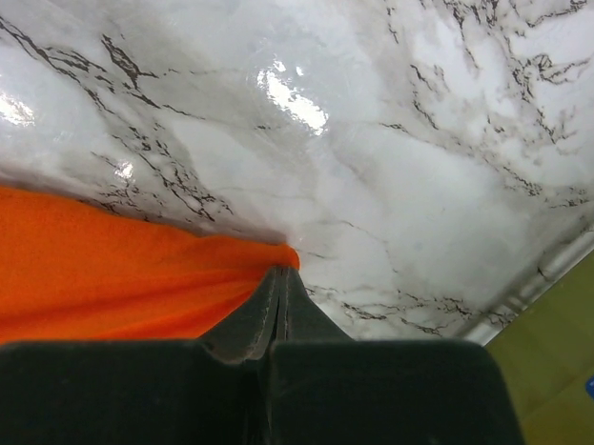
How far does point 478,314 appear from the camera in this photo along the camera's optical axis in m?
0.226

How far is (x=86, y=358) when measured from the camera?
0.033 m

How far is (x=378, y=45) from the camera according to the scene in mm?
130

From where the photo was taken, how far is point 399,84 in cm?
13.9

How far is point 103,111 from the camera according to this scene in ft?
0.394

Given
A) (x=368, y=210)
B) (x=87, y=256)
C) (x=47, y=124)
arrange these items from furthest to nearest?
1. (x=368, y=210)
2. (x=87, y=256)
3. (x=47, y=124)

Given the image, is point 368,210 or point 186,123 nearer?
point 186,123

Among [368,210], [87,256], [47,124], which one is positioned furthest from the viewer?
[368,210]

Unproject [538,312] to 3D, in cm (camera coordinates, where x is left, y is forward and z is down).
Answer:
(-12.4, 19.0, 4.6)

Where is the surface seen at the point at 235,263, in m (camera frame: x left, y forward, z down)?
(0.026, 0.157, 0.017)

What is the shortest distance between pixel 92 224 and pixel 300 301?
0.277 ft

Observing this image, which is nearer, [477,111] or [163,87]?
[163,87]

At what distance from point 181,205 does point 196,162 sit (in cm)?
1.9

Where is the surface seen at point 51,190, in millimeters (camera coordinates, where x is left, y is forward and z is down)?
(85, 129, -11)

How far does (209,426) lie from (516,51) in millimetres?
166

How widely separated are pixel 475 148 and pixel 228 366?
156 mm

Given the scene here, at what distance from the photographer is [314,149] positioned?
0.145 meters

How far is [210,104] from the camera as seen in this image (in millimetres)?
127

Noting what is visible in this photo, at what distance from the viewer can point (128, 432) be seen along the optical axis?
0.097 feet

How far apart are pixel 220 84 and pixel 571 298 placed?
7.43 inches

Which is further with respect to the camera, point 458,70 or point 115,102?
point 458,70

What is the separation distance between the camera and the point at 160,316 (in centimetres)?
16.0

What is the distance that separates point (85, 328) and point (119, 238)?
0.046 meters
